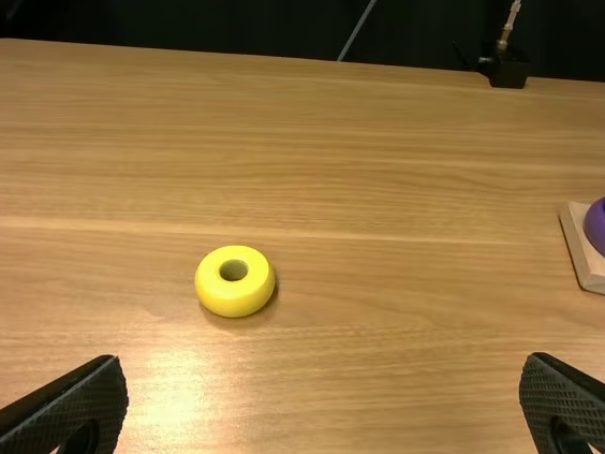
[INFO] the spot at column 225, row 268 distance from lens: 26.3 cm
[INFO] the spot at column 216, row 78 depth value: 51.0 cm
[INFO] the spot at column 505, row 348 depth estimate: 24.7 cm
[INFO] excess range of the spot at column 369, row 142 relative to the spot at column 68, row 289: 15.7 cm
